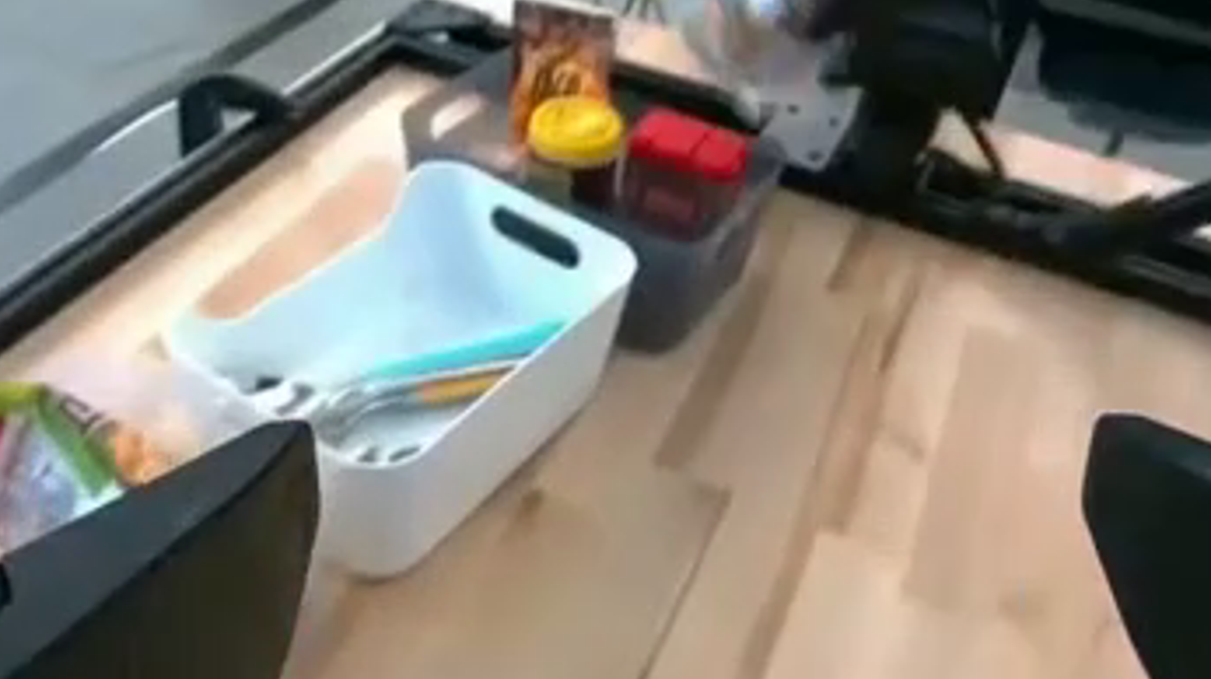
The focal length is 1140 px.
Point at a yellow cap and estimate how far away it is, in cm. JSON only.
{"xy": [572, 120], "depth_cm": 59.3}
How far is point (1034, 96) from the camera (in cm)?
171.7
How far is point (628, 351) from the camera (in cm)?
62.7
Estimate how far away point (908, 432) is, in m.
0.601
